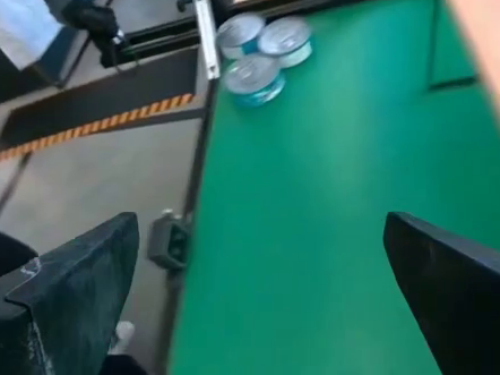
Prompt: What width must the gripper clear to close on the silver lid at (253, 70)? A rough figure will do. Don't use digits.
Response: Eighty-three millimetres

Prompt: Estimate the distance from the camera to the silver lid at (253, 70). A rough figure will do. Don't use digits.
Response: Five hundred fifty-four millimetres

